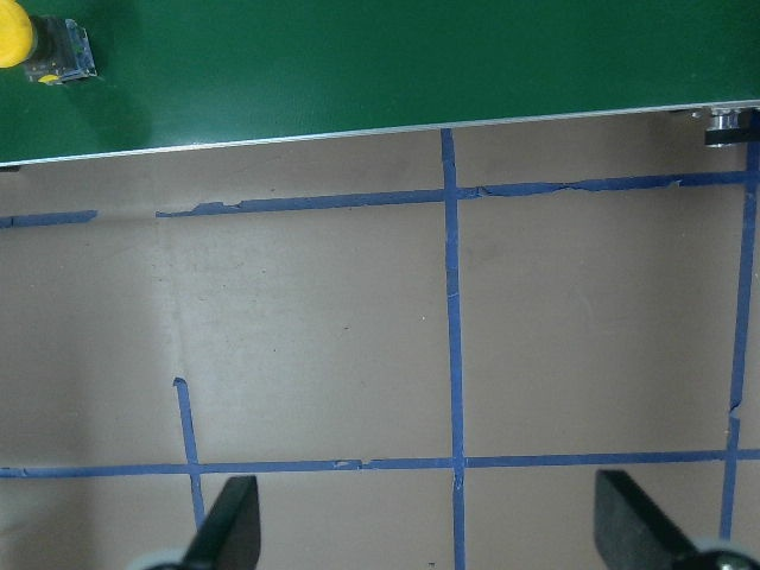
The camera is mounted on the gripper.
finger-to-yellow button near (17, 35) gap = 34.7 cm
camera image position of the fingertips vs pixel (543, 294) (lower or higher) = lower
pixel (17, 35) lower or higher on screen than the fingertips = higher
